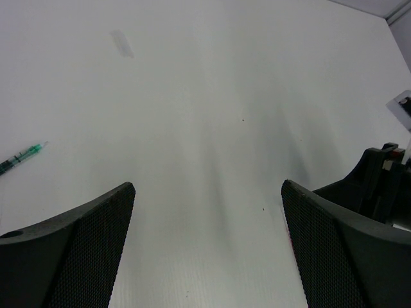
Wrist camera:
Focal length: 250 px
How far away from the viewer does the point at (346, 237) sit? ~0.08 metres
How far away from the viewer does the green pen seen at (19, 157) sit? ~0.26 metres
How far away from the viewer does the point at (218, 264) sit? ~0.30 metres
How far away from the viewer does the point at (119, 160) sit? ~0.30 metres
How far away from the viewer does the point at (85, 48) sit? ~0.33 metres
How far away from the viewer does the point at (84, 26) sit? ~0.34 metres
